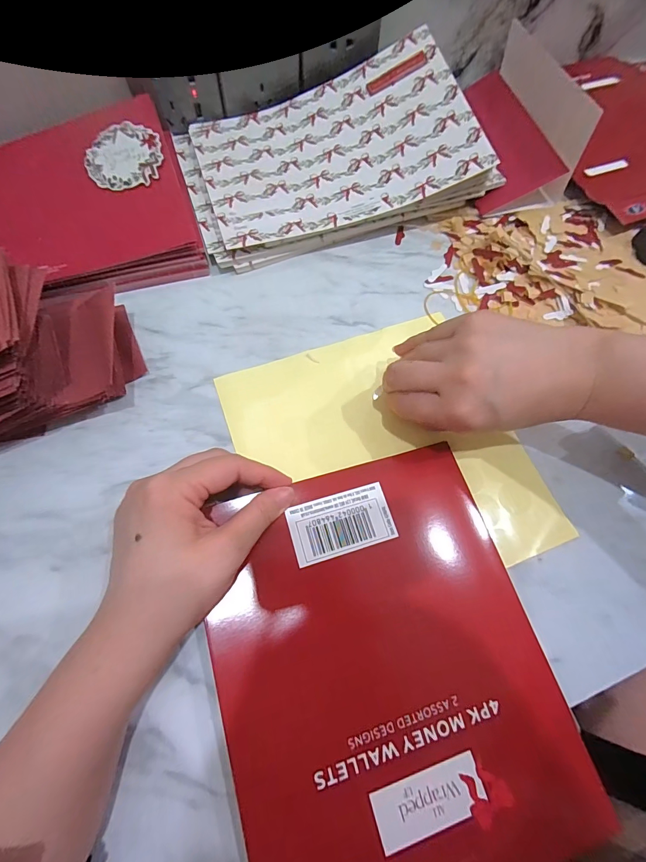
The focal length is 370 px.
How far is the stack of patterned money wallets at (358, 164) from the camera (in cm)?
36.6
